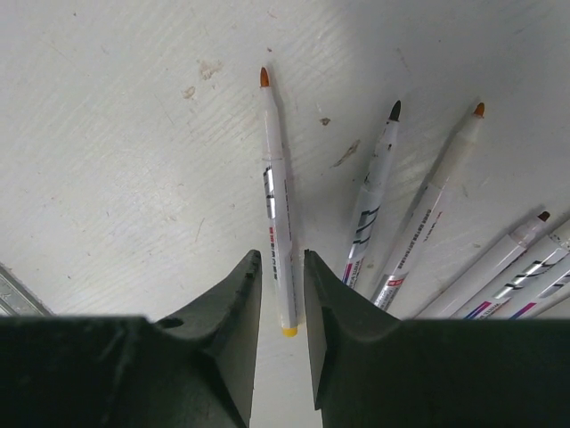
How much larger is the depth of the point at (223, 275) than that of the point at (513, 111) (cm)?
6.6 cm
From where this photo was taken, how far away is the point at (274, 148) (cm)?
14.9 cm
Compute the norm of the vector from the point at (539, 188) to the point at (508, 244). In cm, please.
2.5 cm
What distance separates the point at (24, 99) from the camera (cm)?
16.9 cm
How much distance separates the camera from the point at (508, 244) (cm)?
14.3 cm
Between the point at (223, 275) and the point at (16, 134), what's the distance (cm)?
13.1 cm
